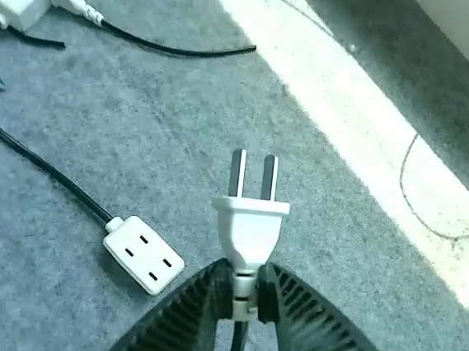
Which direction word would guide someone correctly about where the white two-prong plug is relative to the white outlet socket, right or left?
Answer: right
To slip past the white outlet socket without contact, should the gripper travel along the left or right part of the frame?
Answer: right
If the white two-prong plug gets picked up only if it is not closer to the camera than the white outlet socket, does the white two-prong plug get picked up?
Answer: no
